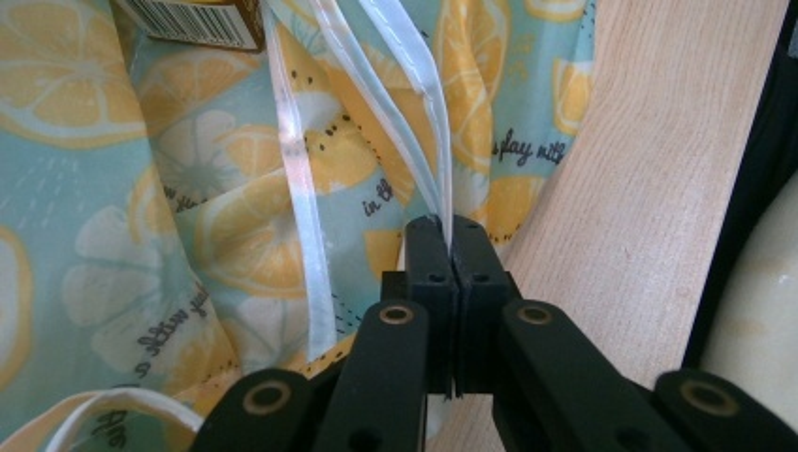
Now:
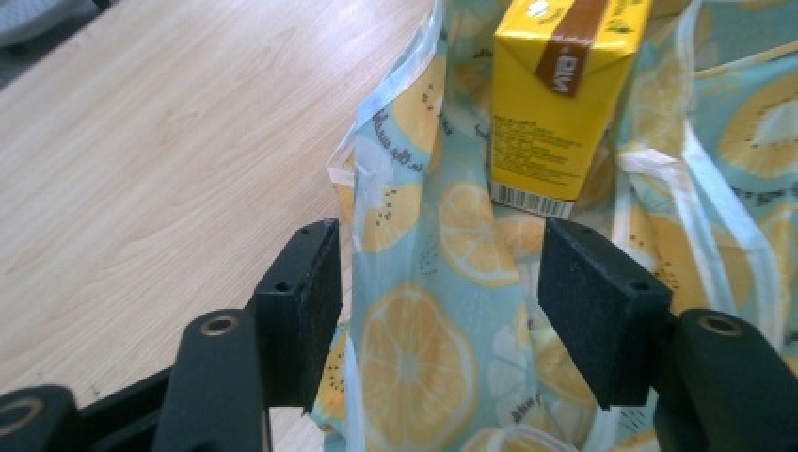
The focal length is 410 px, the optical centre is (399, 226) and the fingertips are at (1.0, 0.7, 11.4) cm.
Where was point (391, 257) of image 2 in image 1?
out of view
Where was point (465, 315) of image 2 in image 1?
[24, 199]
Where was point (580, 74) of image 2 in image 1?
out of view
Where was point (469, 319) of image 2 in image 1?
[31, 204]
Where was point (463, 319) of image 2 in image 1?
[19, 206]
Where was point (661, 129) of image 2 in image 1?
out of view
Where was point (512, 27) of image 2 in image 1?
out of view
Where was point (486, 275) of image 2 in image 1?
[76, 131]
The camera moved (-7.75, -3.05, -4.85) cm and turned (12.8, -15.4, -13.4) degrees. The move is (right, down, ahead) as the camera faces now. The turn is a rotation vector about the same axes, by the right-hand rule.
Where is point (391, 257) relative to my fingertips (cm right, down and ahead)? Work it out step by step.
In image 1: out of view, so can't triangulate
Estimated depth ~ 14.0 cm
Right of the camera = (x - centre x) * depth / focal length = (391 - 399) * 14.0 / 410 = -0.3 cm
Down from the camera = (y - centre y) * depth / focal length = (257 - 226) * 14.0 / 410 = 1.1 cm
Offset = (right, down, depth) - fingertips = (-0.3, 1.1, 14.0) - (1.0, 0.7, 11.4) = (-1.3, 0.4, 2.6) cm
Between the fingers? no
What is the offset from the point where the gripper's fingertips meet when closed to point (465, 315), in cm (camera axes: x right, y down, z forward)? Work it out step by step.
In image 1: (24, 199)
Lens distortion: small
Corrected for the turn = (24, 199) rotated by (-12.8, 15.4, 13.4) degrees = (195, 228)
Disparity in x = 195 - 465 = -270 px
Pixels from centre = 195 - 399 = -204 px
Depth = (focal length * move right - pixels from centre * move ahead) / disparity = (410 * (-7.75) - (-204) * (-4.85)) / (-270) = (-3177.5 - 989.4) / (-270) = -4166.9 / (-270) = 15.4 cm
Right of the camera = (x - centre x) * depth / focal length = (465 - 399) * 15.4 / 410 = 2.5 cm
Down from the camera = (y - centre y) * depth / focal length = (315 - 226) * 15.4 / 410 = 3.3 cm
Offset = (right, down, depth) - fingertips = (2.5, 3.3, 15.4) - (1.0, 0.7, 11.4) = (1.5, 2.6, 4.0) cm
Between the fingers? no
